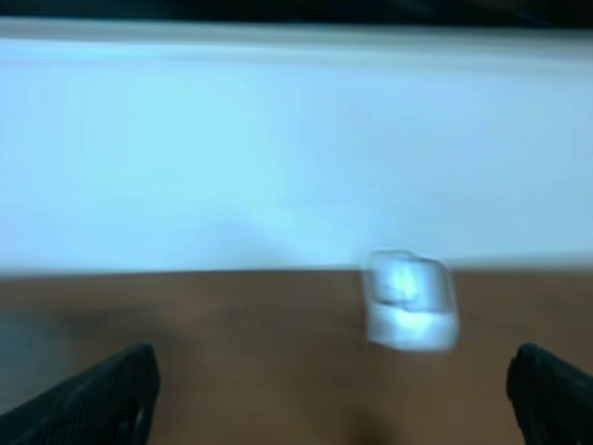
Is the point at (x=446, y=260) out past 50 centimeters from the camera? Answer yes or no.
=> Yes
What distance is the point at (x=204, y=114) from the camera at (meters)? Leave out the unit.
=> 0.513
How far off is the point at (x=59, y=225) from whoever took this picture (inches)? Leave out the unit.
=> 25.2
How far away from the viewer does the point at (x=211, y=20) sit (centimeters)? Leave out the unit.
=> 48.3
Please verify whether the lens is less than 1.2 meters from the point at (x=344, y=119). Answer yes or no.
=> Yes
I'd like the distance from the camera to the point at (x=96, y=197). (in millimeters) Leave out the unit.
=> 603
